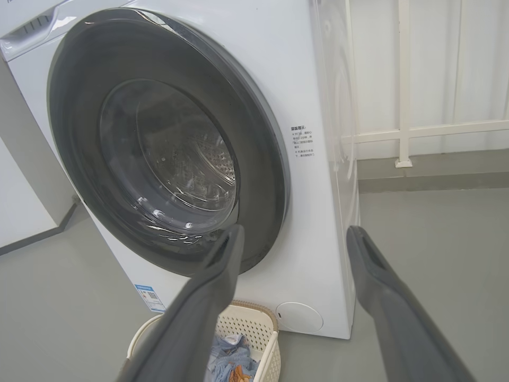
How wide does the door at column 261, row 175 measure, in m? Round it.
roughly 0.45 m
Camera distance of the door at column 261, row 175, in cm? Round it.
roughly 39 cm
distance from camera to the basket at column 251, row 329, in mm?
roughly 609 mm
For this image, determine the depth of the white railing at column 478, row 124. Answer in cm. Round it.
roughly 109 cm
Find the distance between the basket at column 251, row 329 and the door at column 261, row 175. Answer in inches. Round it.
roughly 16 in
